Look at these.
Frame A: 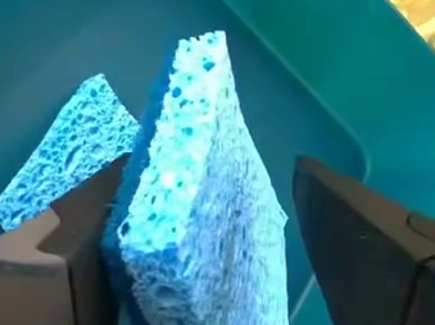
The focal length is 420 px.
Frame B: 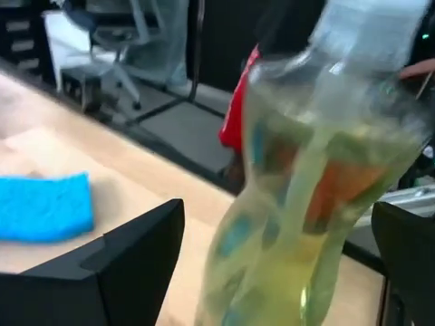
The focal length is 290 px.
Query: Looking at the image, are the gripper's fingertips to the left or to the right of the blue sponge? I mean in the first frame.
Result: right
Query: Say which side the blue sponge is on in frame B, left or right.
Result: left
